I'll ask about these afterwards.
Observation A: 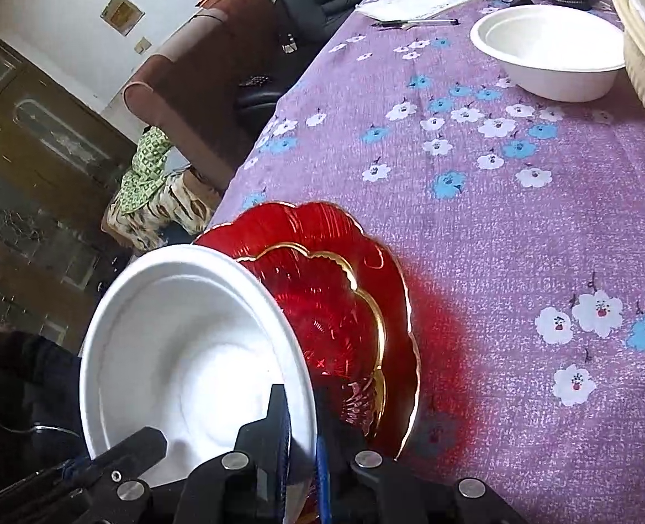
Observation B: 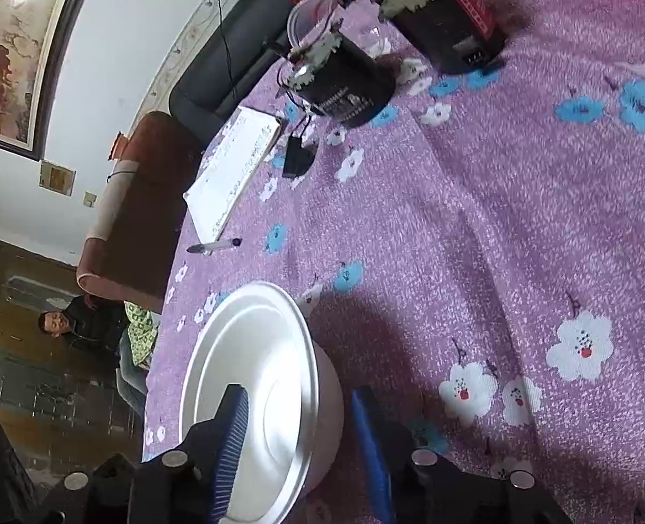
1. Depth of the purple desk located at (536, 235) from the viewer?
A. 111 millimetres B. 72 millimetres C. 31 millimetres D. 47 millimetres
A
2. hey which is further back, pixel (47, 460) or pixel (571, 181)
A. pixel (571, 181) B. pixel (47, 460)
B
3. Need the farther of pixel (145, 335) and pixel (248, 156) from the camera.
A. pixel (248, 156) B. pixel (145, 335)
B
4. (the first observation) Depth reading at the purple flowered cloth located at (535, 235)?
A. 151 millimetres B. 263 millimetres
A
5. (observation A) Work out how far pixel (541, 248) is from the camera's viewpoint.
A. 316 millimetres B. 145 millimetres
B
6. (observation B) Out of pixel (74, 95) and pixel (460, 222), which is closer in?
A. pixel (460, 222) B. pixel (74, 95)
A
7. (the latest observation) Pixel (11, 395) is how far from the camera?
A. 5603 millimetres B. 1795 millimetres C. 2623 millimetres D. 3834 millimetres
B
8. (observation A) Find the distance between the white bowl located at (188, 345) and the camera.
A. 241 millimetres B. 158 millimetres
B
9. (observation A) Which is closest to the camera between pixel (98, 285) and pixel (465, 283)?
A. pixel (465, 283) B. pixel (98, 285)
A
